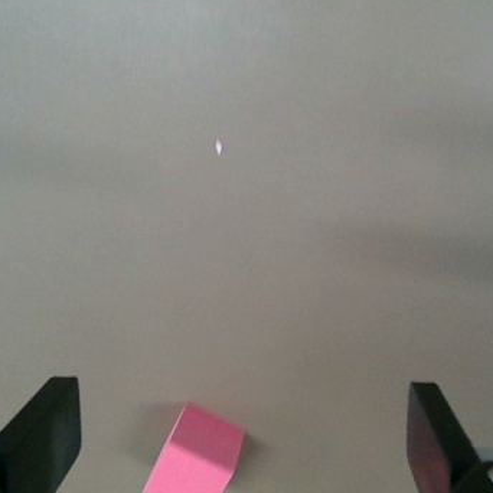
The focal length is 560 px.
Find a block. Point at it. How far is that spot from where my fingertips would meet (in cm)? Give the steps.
Where the fingertips would meet: pixel (244, 410), depth: about 16.4 cm
Block: pixel (196, 463), depth: about 46.7 cm
Forward = object depth - fingertip depth = 46.7 - 16.4 = 30.3 cm
Right of the fingertips: about -5.9 cm
Down from the fingertips: about 16.0 cm
Distance = sqrt(forward^2 + right^2 + down^2) = sqrt(30.3^2 + (-5.9)^2 + 16.0^2) = 34.8 cm
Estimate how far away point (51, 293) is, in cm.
50.4
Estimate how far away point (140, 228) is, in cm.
48.0
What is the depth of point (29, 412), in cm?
12.8
